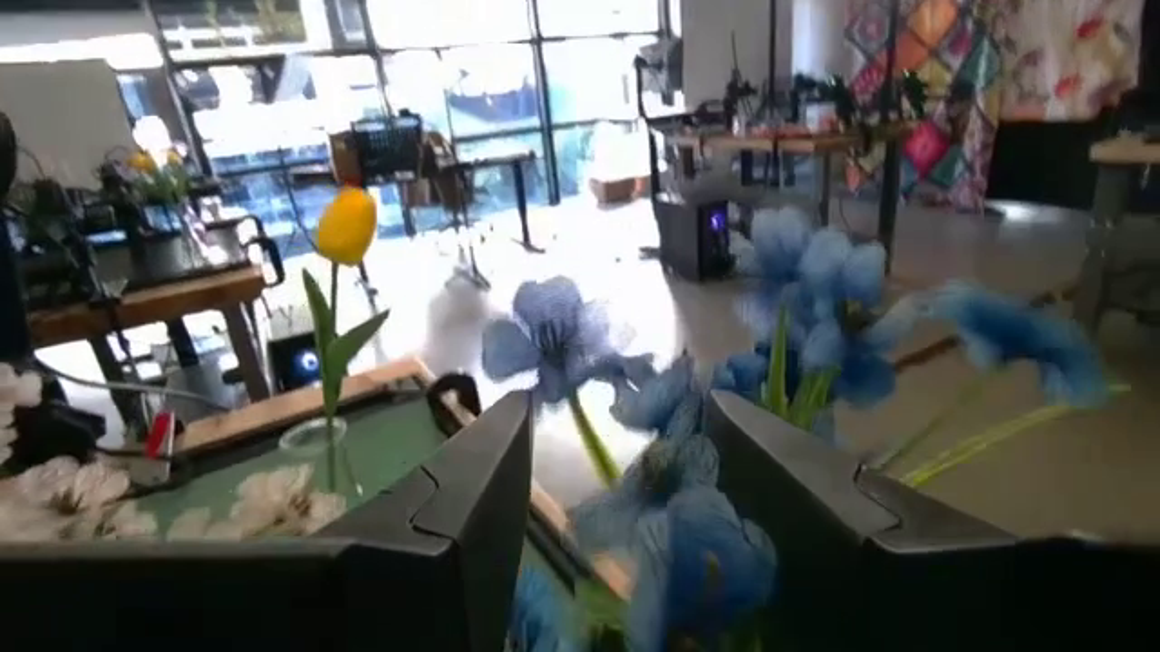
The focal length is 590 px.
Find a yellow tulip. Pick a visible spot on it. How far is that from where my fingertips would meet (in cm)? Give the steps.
Where the fingertips would meet: pixel (634, 420), depth ~ 10.9 cm
Yellow tulip: pixel (348, 225), depth ~ 34.1 cm
Ahead = object depth - fingertip depth = 34.1 - 10.9 = 23.2 cm
Right of the fingertips ~ -14.3 cm
Down from the fingertips ~ -7.3 cm
Straight-line distance = sqrt(ahead**2 + right**2 + down**2) = sqrt(23.2**2 + (-14.3)**2 + (-7.3)**2) = 28.2 cm
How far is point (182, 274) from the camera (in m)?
1.610
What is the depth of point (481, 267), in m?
4.512
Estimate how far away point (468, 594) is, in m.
0.063
